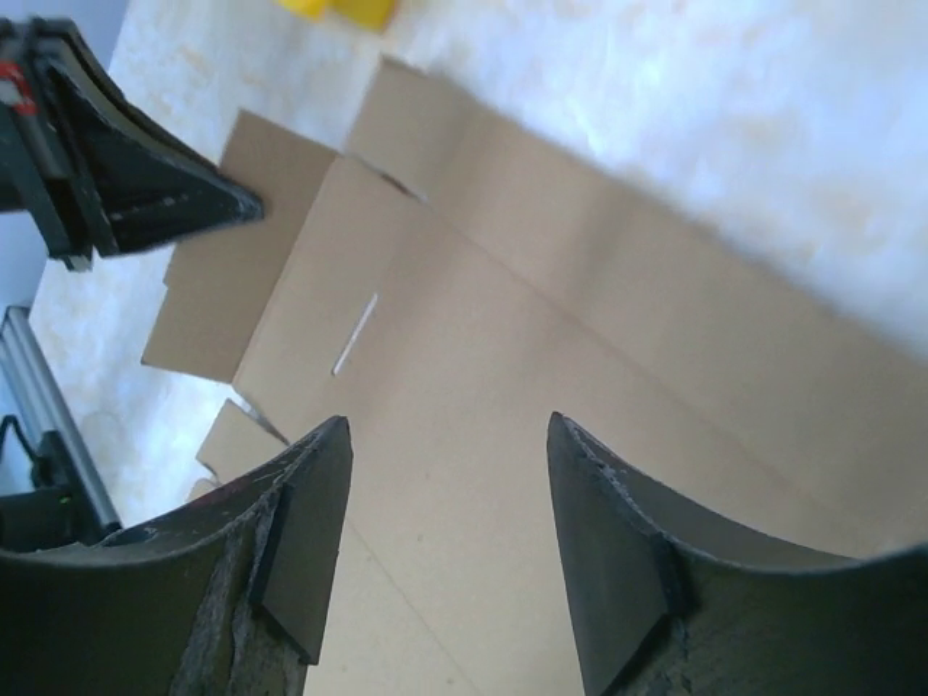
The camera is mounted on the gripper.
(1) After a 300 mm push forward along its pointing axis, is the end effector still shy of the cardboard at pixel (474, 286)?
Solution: no
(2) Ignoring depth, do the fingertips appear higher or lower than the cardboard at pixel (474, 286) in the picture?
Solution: lower
